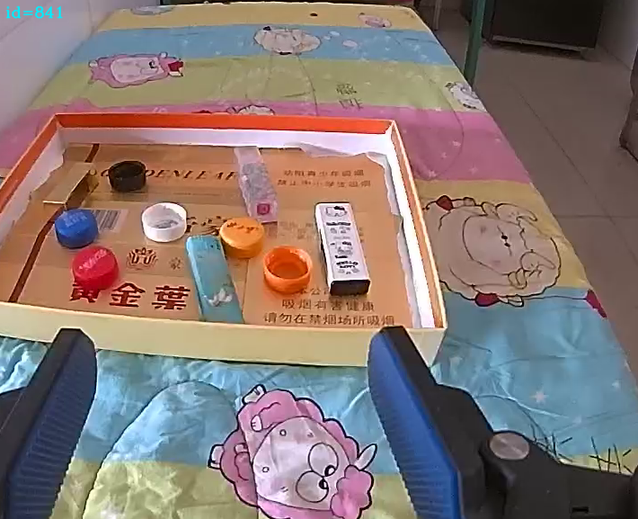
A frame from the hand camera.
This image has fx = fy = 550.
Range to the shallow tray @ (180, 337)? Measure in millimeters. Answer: 287 millimetres, roughly.
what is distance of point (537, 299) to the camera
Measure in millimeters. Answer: I'd say 354 millimetres.
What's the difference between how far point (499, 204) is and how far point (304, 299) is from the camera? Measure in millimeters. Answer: Around 90 millimetres, I think.
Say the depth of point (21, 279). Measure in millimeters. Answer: It's about 329 millimetres away.
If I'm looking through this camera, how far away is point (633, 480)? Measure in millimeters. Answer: 75 millimetres.
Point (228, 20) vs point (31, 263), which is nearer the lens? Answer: Point (31, 263) is nearer the lens.
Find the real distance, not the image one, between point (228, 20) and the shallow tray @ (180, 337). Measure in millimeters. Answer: Best guess: 602 millimetres.
